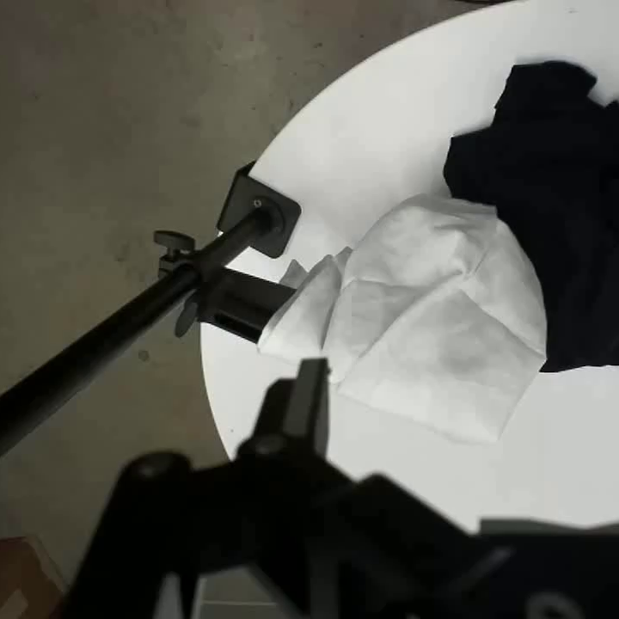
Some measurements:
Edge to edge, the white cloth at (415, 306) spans 21 centimetres.
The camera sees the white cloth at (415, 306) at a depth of 53 centimetres.
